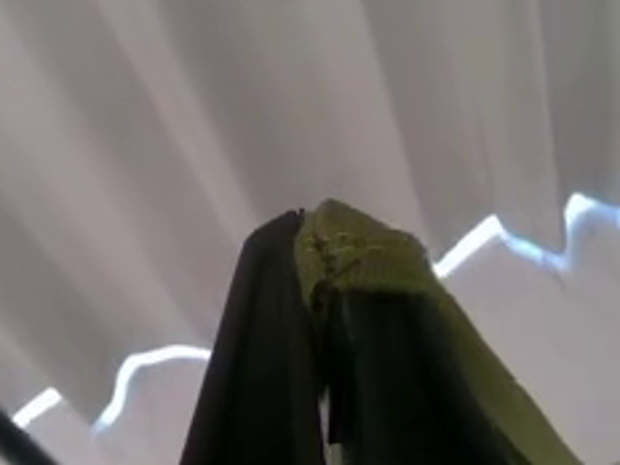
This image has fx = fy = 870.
3D dist pixel (236, 78) to pixel (41, 153): 278 millimetres
3D dist pixel (65, 70) to pixel (295, 41): 291 millimetres
3D dist pixel (498, 124) to pixel (410, 6): 267 millimetres
pixel (498, 124) compared to pixel (295, 41), nearer: pixel (295, 41)
distance camera to pixel (65, 70): 1052 millimetres
estimated depth of pixel (410, 6): 1120 millimetres
depth to pixel (145, 68): 1076 millimetres
camera depth of pixel (236, 78): 1122 millimetres
